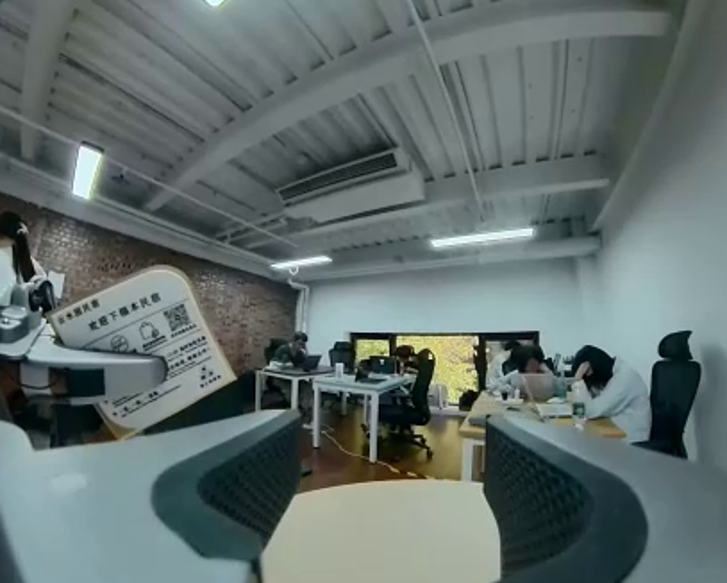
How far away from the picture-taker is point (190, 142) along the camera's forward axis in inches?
87.08

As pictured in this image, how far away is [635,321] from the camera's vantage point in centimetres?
178.9

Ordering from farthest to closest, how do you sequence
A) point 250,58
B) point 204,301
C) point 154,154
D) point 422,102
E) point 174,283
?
1. point 204,301
2. point 154,154
3. point 422,102
4. point 250,58
5. point 174,283

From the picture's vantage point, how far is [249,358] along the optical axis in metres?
4.64

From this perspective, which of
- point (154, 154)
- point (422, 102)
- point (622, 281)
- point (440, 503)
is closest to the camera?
point (440, 503)

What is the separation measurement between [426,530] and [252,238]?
4283 mm

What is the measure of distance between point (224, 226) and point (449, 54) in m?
3.90

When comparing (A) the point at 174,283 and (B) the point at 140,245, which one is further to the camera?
(B) the point at 140,245

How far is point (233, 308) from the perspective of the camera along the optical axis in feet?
14.78

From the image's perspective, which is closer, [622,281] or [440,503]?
[440,503]

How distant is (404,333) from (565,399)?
315.2cm

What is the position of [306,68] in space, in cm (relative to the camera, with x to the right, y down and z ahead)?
(-41.6, -148.6, 150.3)

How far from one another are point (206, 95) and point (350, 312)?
4052 mm

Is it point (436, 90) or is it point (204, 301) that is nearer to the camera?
point (436, 90)

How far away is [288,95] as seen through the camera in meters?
1.57

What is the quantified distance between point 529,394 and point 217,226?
453.7 cm

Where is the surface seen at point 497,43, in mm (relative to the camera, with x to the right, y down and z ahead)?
(632, -1227, 944)

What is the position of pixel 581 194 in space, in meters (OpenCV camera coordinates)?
(2.539, -1.147, 2.484)

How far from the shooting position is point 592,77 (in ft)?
3.78

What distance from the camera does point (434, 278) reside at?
4377 millimetres

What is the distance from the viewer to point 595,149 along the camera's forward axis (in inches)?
70.17

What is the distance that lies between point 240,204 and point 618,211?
4463 millimetres

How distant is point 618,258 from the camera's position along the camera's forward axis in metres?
2.08
